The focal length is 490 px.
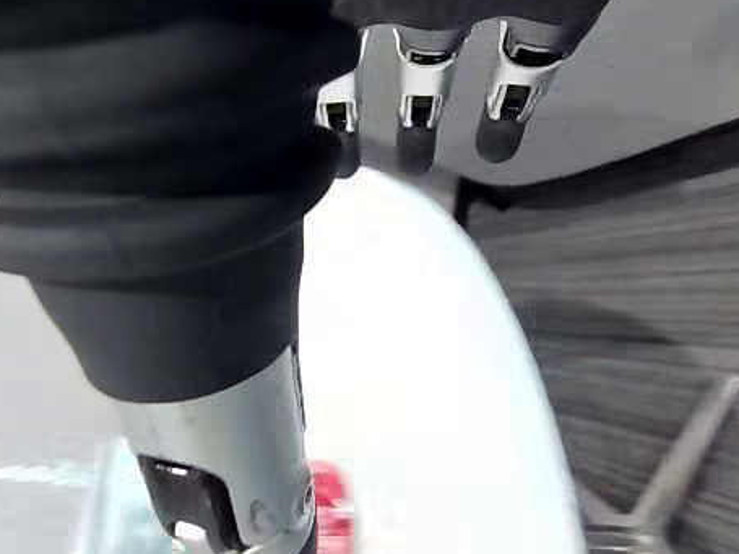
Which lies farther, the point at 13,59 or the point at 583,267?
the point at 583,267

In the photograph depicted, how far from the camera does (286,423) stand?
0.08 meters

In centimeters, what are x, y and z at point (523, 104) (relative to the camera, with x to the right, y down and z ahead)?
(4.8, -5.4, 15.6)

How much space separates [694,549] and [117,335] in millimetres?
761

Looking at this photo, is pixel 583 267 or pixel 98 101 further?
pixel 583 267

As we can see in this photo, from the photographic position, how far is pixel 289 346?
7.8 centimetres

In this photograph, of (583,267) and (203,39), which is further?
(583,267)

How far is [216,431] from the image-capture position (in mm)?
71

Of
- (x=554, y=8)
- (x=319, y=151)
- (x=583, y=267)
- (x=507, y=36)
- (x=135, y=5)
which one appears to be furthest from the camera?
(x=583, y=267)

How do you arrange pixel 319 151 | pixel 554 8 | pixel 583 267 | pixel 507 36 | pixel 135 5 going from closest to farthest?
pixel 135 5 < pixel 319 151 < pixel 554 8 < pixel 507 36 < pixel 583 267

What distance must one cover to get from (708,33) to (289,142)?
0.47 m

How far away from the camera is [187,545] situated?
8.2 centimetres

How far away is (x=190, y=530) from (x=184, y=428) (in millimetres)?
22

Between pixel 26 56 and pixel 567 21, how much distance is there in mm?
92

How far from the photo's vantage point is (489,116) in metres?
0.17

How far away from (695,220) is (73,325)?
33.18 inches

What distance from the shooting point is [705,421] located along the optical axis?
0.64 m

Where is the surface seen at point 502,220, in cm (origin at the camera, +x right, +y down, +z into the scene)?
(29.8, -12.9, 112.2)

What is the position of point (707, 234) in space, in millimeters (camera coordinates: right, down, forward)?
(470, -59, 713)

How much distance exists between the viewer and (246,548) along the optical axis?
0.08 metres

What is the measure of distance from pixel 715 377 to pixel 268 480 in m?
0.74

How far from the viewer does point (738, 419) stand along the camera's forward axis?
24.36 inches

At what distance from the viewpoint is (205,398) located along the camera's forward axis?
6.8 centimetres
